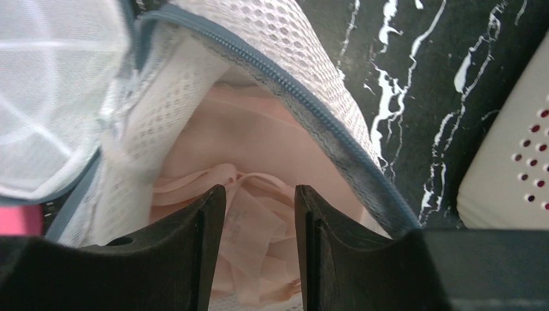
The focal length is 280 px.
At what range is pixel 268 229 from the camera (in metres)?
0.18

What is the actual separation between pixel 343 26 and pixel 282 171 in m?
0.10

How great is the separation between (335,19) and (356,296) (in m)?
0.17

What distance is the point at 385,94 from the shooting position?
201 mm

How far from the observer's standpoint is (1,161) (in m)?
0.15

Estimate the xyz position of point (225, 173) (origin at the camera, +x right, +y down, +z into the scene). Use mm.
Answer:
(-31, 9, 177)

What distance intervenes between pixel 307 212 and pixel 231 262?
0.09 metres

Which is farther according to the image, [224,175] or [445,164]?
[445,164]

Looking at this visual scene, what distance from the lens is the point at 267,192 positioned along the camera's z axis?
0.18 metres

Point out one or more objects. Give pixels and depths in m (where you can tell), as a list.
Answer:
- blue-grey zipper [304, 97]
- bra [258, 139]: 0.179 m

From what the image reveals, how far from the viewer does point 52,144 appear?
149mm

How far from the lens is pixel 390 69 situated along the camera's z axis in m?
0.20

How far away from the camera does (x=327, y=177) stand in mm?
196

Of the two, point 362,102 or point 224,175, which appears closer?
point 224,175

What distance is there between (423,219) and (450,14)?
0.526 ft

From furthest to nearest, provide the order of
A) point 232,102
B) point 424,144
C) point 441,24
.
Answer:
point 424,144
point 441,24
point 232,102

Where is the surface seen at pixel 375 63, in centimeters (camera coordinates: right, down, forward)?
(7.0, -6.6, 19.3)

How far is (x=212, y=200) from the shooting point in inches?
4.86
